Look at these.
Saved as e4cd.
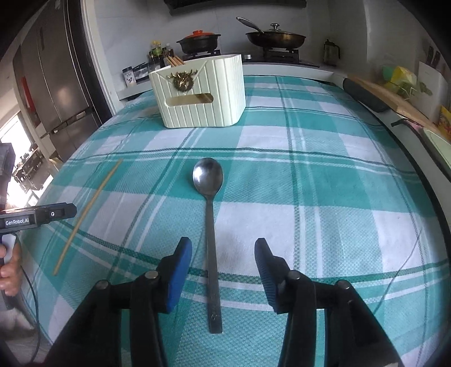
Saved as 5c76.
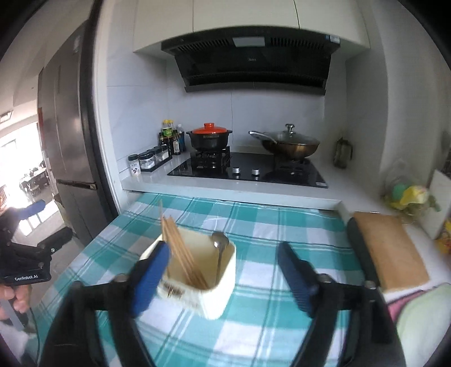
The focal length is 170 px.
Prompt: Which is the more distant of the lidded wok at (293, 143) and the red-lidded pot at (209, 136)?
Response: red-lidded pot

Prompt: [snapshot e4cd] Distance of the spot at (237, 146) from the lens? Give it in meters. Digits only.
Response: 0.251

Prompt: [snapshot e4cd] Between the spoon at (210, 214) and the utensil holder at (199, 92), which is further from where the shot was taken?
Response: utensil holder

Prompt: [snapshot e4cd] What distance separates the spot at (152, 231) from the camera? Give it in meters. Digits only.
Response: 0.171

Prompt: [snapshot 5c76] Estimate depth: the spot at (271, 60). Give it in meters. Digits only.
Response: 0.706

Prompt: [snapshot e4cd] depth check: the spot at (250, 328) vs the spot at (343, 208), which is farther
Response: spot at (343, 208)

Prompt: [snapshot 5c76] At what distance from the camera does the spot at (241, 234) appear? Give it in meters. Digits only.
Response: 0.531

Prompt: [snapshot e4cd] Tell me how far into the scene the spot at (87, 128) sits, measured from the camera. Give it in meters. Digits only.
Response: 0.792

